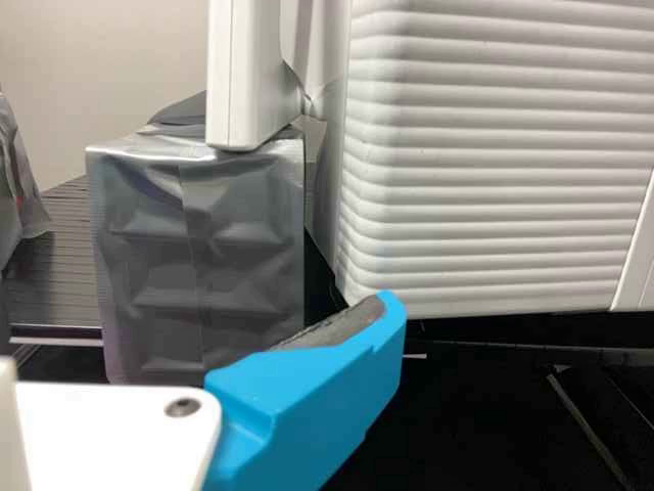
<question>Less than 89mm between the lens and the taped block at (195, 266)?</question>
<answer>no</answer>
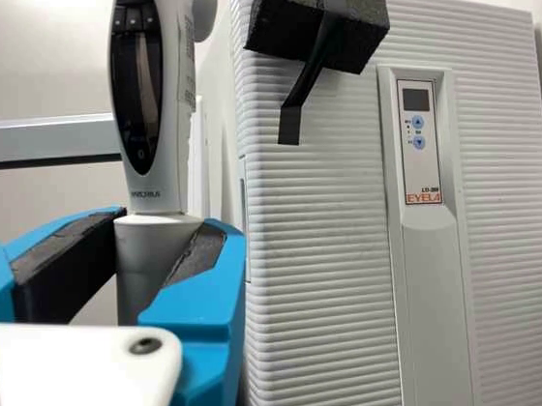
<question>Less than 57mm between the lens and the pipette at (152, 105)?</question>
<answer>no</answer>
